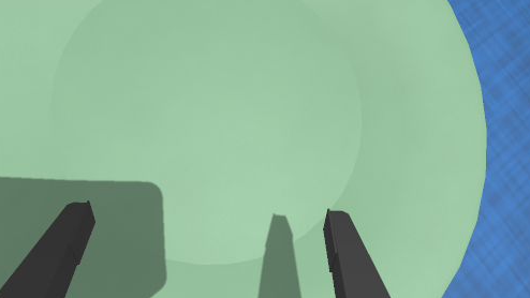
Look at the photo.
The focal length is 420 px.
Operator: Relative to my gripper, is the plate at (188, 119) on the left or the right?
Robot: Left
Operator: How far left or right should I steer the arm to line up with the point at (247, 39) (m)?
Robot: Right by 0.010 metres
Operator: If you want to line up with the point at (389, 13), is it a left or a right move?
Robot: Right
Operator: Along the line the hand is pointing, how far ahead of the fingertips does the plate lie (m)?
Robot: 0.048 metres
